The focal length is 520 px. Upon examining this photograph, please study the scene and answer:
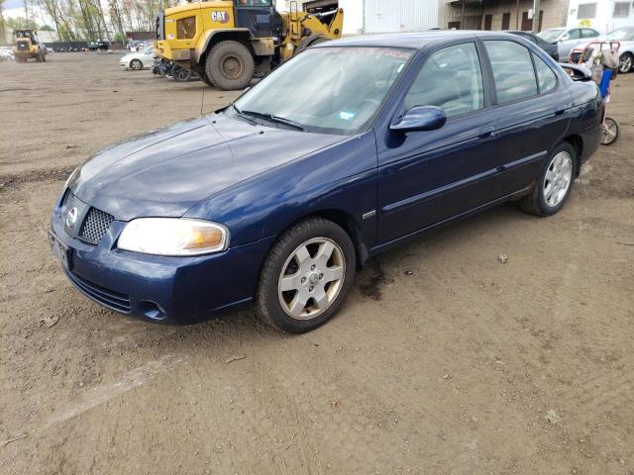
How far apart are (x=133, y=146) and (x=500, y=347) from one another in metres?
2.57

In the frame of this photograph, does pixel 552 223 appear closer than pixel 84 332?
No

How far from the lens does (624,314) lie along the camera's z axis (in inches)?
125

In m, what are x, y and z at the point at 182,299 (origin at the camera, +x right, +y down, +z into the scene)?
(-0.65, 0.30, 2.52)

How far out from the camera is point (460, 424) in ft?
7.78

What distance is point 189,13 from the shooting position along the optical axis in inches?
561

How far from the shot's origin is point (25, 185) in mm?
5945

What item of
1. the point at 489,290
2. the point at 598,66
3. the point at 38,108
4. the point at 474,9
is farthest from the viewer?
the point at 474,9

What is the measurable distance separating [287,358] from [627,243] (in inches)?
119

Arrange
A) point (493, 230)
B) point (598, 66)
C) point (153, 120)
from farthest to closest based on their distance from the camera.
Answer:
point (153, 120) → point (598, 66) → point (493, 230)

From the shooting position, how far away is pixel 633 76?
1620 centimetres

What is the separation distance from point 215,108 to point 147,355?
31.8 feet

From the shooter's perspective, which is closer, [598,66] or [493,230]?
[493,230]

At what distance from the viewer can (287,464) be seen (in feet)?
7.18

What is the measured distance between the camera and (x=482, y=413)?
7.97 feet

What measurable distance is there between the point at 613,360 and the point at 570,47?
1815 cm

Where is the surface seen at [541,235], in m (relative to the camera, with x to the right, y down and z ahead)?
(1.89, -0.02, 4.36)

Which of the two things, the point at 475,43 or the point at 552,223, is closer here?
the point at 475,43

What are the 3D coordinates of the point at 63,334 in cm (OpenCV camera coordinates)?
(-150, 58, 308)

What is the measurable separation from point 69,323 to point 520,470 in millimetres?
2623

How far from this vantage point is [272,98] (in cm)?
380

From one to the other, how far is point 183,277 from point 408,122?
1.58 m

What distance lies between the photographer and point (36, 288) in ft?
11.8
